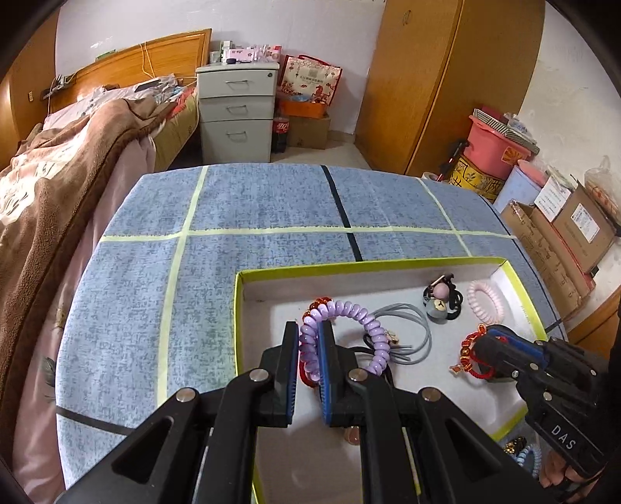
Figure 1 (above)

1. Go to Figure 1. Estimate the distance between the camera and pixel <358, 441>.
Relative to the camera, pixel <358, 441> sits at a depth of 10.8 cm.
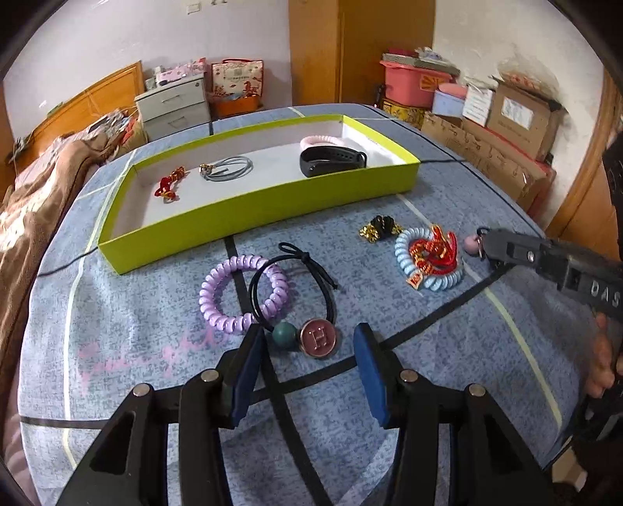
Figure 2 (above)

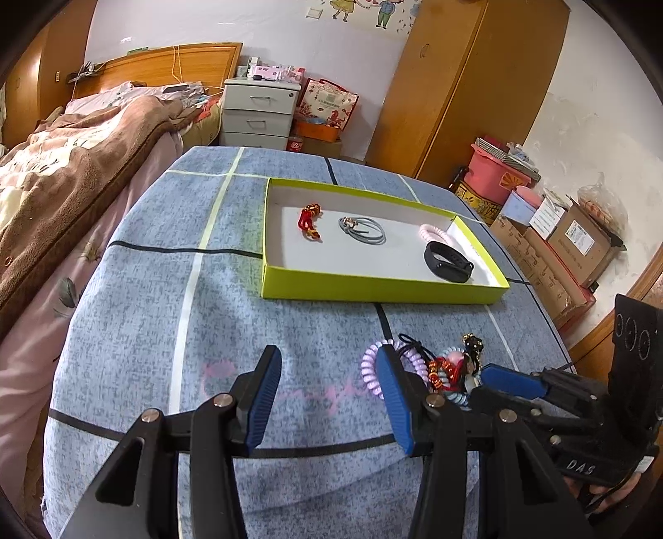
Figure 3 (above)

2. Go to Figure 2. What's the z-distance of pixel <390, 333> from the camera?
The camera's distance to pixel <390, 333> comes out to 12.1 cm.
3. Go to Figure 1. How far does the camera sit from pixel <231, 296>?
The z-distance from the camera to pixel <231, 296> is 16.6 cm.
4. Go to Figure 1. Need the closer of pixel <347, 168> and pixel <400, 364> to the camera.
Between pixel <400, 364> and pixel <347, 168>, the nearer to the camera turns out to be pixel <400, 364>.
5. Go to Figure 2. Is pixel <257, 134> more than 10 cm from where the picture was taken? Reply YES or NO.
YES
